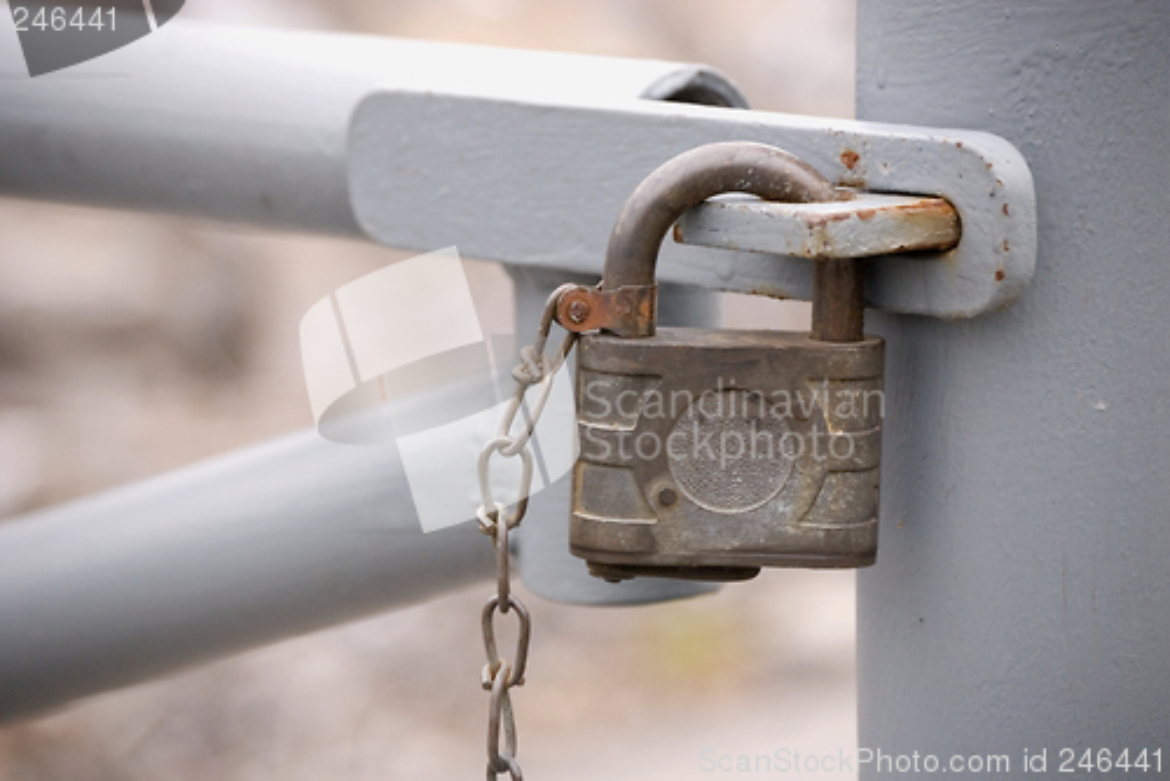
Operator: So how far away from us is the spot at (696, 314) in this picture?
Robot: The range from the camera to the spot at (696, 314) is 38.7cm.
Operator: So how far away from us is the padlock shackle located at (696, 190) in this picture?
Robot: The range from the camera to the padlock shackle located at (696, 190) is 31.6cm.
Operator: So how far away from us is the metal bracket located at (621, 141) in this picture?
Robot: The range from the camera to the metal bracket located at (621, 141) is 33.6cm.
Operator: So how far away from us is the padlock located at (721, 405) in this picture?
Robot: The range from the camera to the padlock located at (721, 405) is 32.6cm.
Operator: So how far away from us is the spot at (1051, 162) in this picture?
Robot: The range from the camera to the spot at (1051, 162) is 31.1cm.
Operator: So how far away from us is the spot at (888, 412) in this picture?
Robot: The range from the camera to the spot at (888, 412) is 33.7cm.
